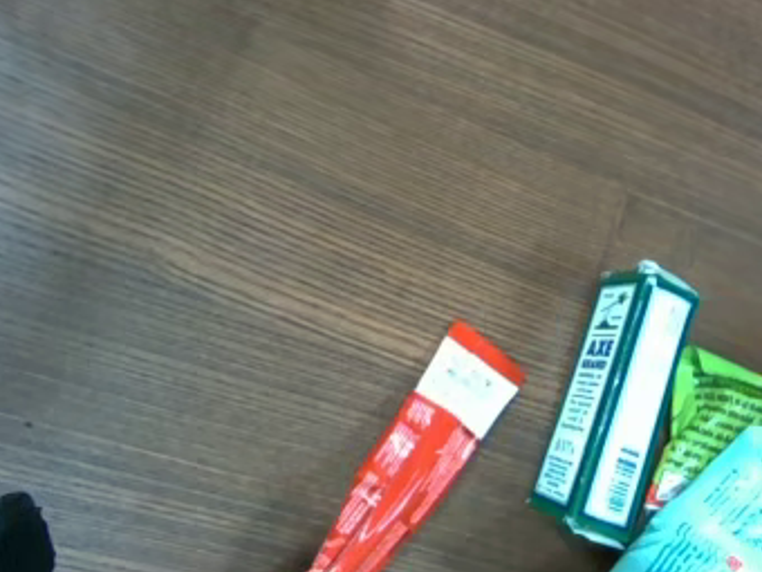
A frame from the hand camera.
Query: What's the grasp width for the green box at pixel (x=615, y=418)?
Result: approx. 3.7 centimetres
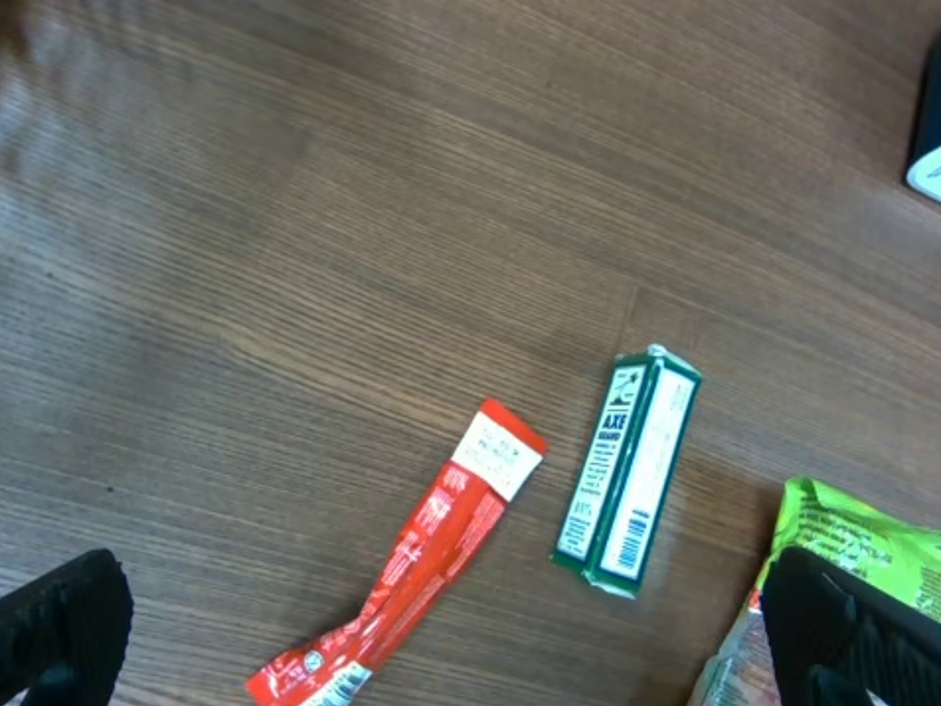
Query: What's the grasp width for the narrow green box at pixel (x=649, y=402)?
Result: approx. 3.5 centimetres
